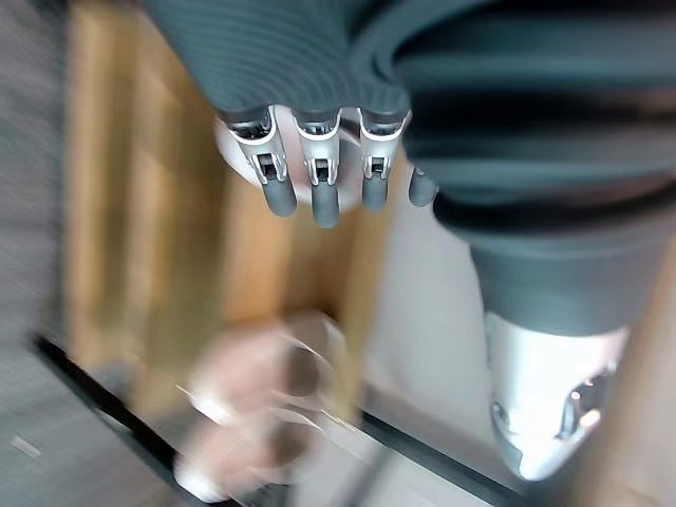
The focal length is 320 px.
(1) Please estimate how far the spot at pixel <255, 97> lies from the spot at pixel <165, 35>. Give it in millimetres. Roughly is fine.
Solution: 22
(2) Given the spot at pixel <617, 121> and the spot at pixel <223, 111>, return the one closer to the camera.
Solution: spot at pixel <617, 121>
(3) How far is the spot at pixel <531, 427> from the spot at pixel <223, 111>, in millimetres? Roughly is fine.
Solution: 104
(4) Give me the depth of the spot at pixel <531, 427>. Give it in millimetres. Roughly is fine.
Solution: 61
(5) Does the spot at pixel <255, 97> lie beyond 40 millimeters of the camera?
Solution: yes
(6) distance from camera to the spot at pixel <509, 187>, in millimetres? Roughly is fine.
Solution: 46
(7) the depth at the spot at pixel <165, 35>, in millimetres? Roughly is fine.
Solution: 61
